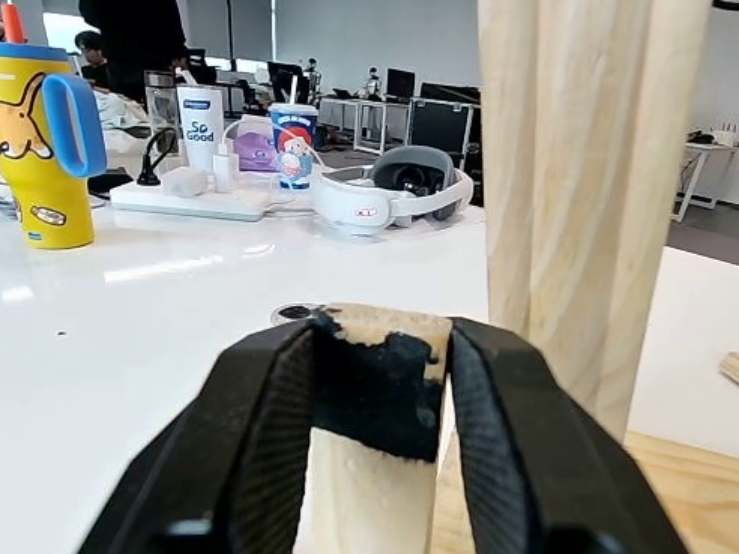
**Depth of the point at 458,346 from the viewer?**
0.091 m, roughly.

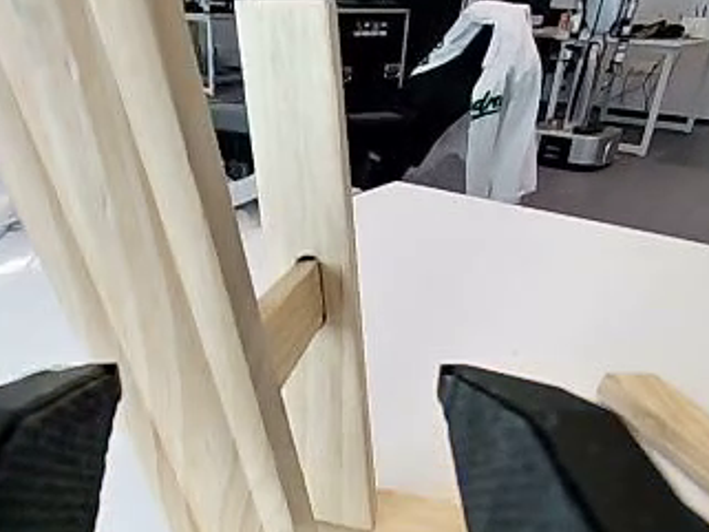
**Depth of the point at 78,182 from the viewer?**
0.110 m, roughly.

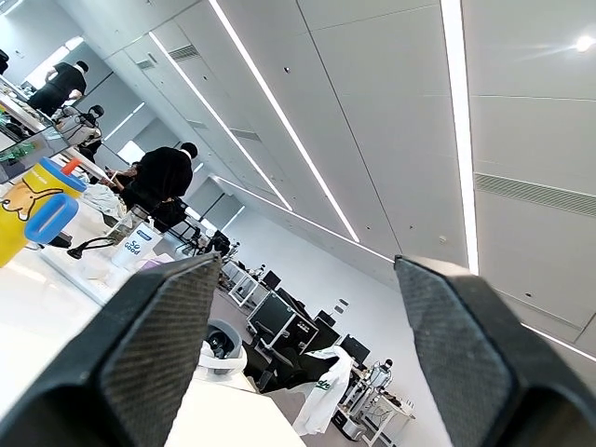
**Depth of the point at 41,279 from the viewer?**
0.459 m, roughly.

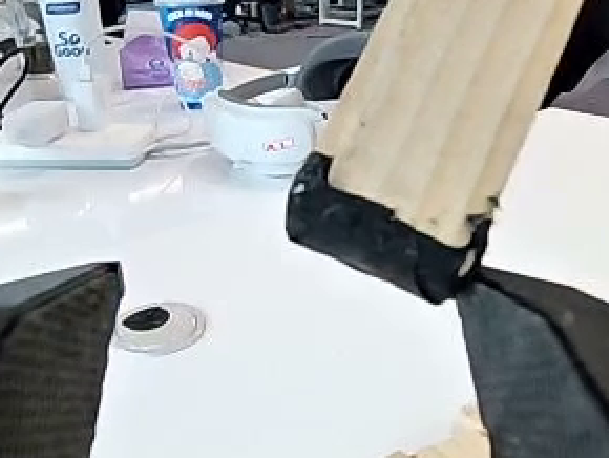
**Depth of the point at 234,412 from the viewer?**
0.314 m, roughly.

